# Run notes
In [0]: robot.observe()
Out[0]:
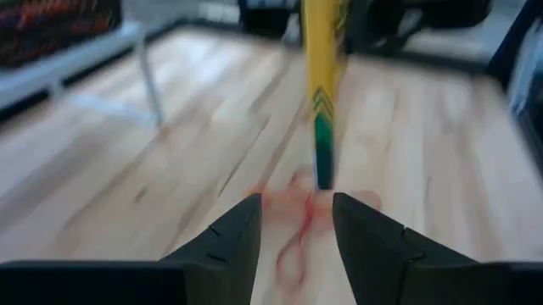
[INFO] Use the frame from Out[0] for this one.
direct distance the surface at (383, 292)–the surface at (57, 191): 374 millimeters
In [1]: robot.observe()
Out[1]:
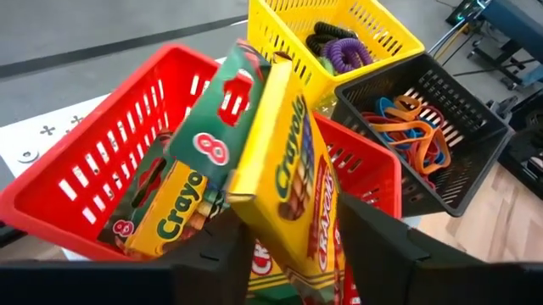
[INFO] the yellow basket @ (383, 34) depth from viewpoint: 304 millimeters
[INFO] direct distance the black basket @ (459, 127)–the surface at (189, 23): 1928 millimeters
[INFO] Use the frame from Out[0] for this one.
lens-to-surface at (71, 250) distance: 265 millimeters
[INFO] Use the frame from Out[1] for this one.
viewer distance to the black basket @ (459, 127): 285 millimeters
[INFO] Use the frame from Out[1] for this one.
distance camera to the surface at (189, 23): 1835 millimeters
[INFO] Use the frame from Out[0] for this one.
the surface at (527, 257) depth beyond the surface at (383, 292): 198 millimeters
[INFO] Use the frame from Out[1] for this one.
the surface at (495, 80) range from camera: 3131 millimeters
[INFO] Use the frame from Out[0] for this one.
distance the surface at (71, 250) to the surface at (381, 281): 304 millimeters
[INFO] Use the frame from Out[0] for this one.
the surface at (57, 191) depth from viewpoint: 317 millimeters
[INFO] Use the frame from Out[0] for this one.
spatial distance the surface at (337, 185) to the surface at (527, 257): 195 millimeters
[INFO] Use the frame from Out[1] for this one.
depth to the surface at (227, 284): 63 millimeters
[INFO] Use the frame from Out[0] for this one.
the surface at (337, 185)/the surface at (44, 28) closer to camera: the surface at (44, 28)
